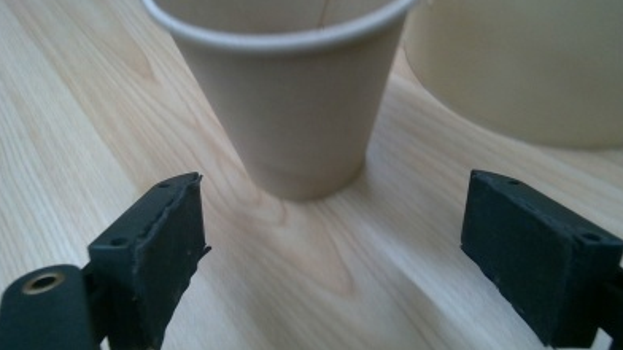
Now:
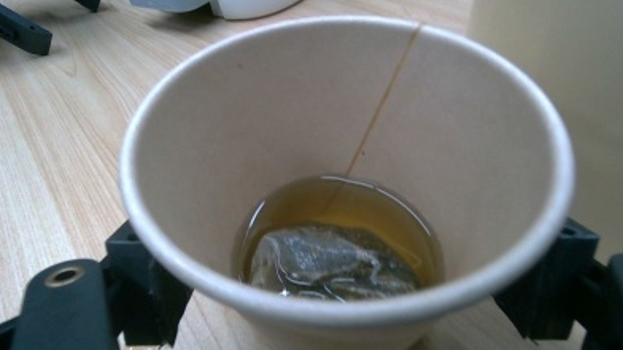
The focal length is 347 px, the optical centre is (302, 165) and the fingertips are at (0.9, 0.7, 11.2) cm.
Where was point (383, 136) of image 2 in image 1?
[338, 7]
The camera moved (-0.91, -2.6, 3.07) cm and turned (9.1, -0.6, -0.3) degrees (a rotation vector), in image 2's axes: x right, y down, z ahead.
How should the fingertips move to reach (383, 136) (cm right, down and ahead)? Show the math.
In image 1: (338, 7)
Lens distortion: small
Corrected for the turn = (338, 7) rotated by (-9.1, 0.6, 0.3) degrees = (340, 70)
Parallax in y = 70 - 136 = -66 px
Pixels from centre = 70 - 165 = -95 px
Depth = (focal length * move down - pixels from centre * move ahead) / parallax = (347 * (-2.6) - (-95) * 3.07) / (-66) = (-902.2 - (-291.65)) / (-66) = -610.55 / (-66) = 9.3 cm
Right of the camera = (x - centre x) * depth / focal length = (383 - 302) * 9.3 / 347 = 2.2 cm
Down from the camera = (y - centre y) * depth / focal length = (136 - 165) * 9.3 / 347 = -0.8 cm
Offset = (right, down, depth) - fingertips = (2.2, -0.8, 9.3) - (0.9, 0.7, 11.2) = (1.3, -1.5, -1.9) cm
Between the fingers? no
